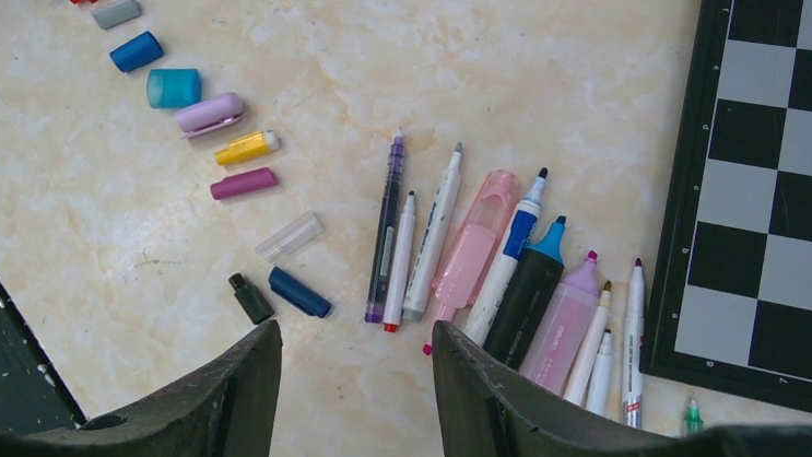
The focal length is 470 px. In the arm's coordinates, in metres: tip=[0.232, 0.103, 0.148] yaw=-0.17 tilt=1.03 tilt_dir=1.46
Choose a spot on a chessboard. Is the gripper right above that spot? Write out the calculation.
Chessboard: pixel (738, 341)
Going straight down, the gripper lands at: (383, 337)
Offset right in the image ~ 0.187 m
Offset up in the image ~ -0.002 m
Image right, in the arm's axes = (cos(yaw), sin(yaw)) = (cos(-0.17), sin(-0.17)) = (0.986, -0.169)
Image up, in the arm's axes = (-sin(yaw), cos(yaw)) = (0.169, 0.986)
Move = offset right * image right + offset up * image up = 0.187 * (0.986, -0.169) + (-0.002) * (0.169, 0.986) = (0.184, -0.034) m
Target = tip + move = (0.232, 0.103) + (0.184, -0.034) = (0.416, 0.069) m
Distance to move = sqrt(0.184**2 + (-0.034)**2) = 0.187 m
Lined up (within 0.02 m)? 0.187 >= 0.02, so no
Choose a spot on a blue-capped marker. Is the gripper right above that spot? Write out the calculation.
Blue-capped marker: pixel (525, 218)
Going straight down, the gripper lands at: (383, 337)
Offset right in the image ~ 0.083 m
Offset up in the image ~ 0.068 m
Image right, in the arm's axes = (cos(yaw), sin(yaw)) = (cos(-0.17), sin(-0.17)) = (0.986, -0.169)
Image up, in the arm's axes = (-sin(yaw), cos(yaw)) = (0.169, 0.986)
Move = offset right * image right + offset up * image up = 0.083 * (0.986, -0.169) + 0.068 * (0.169, 0.986) = (0.093, 0.053) m
Target = tip + move = (0.232, 0.103) + (0.093, 0.053) = (0.325, 0.156) m
Distance to move = sqrt(0.093**2 + 0.053**2) = 0.107 m
Lined up (within 0.02 m)? 0.107 >= 0.02, so no
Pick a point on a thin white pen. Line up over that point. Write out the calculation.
Thin white pen: pixel (445, 199)
Going straight down, the gripper lands at: (383, 337)
Offset right in the image ~ 0.038 m
Offset up in the image ~ 0.081 m
Image right, in the arm's axes = (cos(yaw), sin(yaw)) = (cos(-0.17), sin(-0.17)) = (0.986, -0.169)
Image up, in the arm's axes = (-sin(yaw), cos(yaw)) = (0.169, 0.986)
Move = offset right * image right + offset up * image up = 0.038 * (0.986, -0.169) + 0.081 * (0.169, 0.986) = (0.051, 0.073) m
Target = tip + move = (0.232, 0.103) + (0.051, 0.073) = (0.283, 0.176) m
Distance to move = sqrt(0.051**2 + 0.073**2) = 0.089 m
Lined up already (within 0.02 m)? 0.089 >= 0.02, so no
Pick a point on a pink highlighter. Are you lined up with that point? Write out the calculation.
Pink highlighter: pixel (460, 276)
Going straight down, the gripper lands at: (383, 337)
Offset right in the image ~ 0.046 m
Offset up in the image ~ 0.035 m
Image right, in the arm's axes = (cos(yaw), sin(yaw)) = (cos(-0.17), sin(-0.17)) = (0.986, -0.169)
Image up, in the arm's axes = (-sin(yaw), cos(yaw)) = (0.169, 0.986)
Move = offset right * image right + offset up * image up = 0.046 * (0.986, -0.169) + 0.035 * (0.169, 0.986) = (0.051, 0.027) m
Target = tip + move = (0.232, 0.103) + (0.051, 0.027) = (0.283, 0.130) m
Distance to move = sqrt(0.051**2 + 0.027**2) = 0.058 m
Lined up (within 0.02 m)? 0.058 >= 0.02, so no
